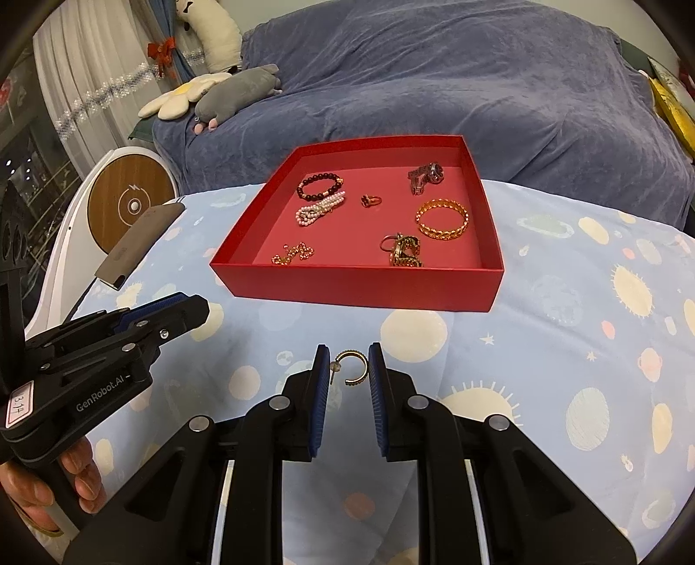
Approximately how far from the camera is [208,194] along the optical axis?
17.85 inches

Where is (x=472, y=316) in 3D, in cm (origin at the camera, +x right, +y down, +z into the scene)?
(9.8, 2.6, 19.2)

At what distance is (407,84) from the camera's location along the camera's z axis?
2.243 ft

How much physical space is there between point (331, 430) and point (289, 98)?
1.092m

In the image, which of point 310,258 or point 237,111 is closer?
point 310,258

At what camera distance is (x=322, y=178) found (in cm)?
37.1

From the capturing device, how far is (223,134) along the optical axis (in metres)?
0.834

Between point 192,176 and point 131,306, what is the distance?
921 millimetres

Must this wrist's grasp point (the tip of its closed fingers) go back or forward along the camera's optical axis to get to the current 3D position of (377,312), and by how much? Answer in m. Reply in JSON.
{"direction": "forward", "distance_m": 0.084}

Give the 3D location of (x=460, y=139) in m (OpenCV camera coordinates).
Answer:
(0.148, -0.187, 0.293)

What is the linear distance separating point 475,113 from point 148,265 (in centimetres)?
80.7

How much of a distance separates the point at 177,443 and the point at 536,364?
0.211 meters

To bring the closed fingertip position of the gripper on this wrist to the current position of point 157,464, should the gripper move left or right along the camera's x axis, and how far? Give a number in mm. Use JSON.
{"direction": "left", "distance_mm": 52}

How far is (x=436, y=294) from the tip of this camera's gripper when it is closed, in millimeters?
89

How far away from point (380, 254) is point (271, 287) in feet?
0.348

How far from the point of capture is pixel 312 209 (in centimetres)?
30.3

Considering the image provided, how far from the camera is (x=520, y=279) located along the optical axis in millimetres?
198

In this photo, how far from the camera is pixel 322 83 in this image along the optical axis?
2.986 ft

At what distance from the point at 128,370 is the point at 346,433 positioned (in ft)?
0.448

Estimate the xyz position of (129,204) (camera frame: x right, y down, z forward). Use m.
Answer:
(-0.890, -0.320, 0.788)

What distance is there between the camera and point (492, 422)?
0.212ft

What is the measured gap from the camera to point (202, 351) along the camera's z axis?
0.729ft

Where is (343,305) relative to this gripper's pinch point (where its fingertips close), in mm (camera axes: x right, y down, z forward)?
(-4, -17, 95)

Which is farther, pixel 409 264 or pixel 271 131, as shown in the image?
pixel 271 131

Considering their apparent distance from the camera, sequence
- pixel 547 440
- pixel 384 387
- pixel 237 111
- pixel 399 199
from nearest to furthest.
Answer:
pixel 384 387 < pixel 547 440 < pixel 399 199 < pixel 237 111

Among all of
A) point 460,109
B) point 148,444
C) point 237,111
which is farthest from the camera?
point 237,111
